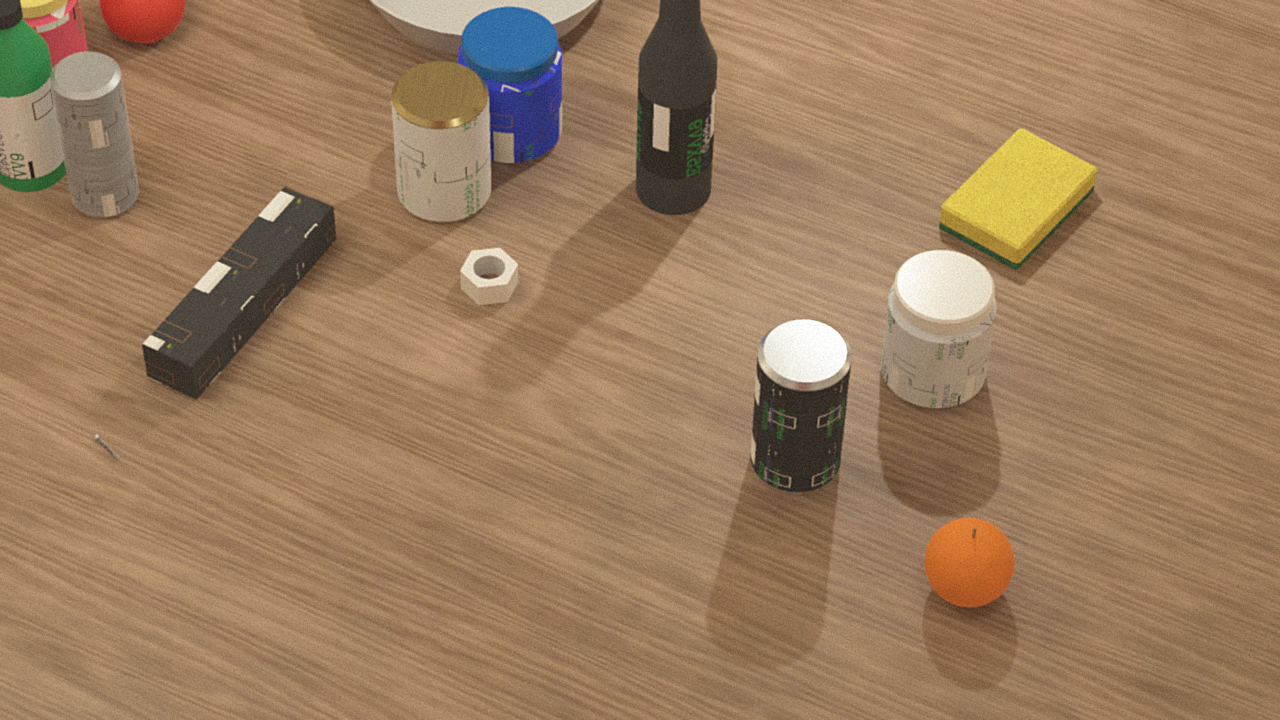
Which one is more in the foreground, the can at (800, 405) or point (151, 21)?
can at (800, 405)
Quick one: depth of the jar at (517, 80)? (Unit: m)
2.32
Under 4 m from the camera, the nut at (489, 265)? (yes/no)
Yes
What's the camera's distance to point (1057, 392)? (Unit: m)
2.24
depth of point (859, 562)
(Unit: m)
2.13
